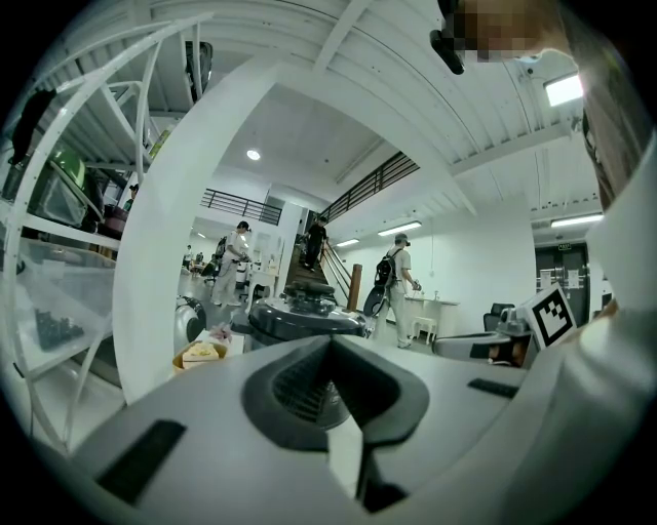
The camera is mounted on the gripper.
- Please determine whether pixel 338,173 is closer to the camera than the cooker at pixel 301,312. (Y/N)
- N
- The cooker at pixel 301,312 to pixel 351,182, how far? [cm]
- 684.6 centimeters
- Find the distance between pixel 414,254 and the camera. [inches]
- 134.6 inches
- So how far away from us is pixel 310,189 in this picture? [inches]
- 274.5 inches
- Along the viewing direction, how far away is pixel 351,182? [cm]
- 610.0 centimeters
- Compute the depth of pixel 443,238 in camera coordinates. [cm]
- 280.6 centimeters
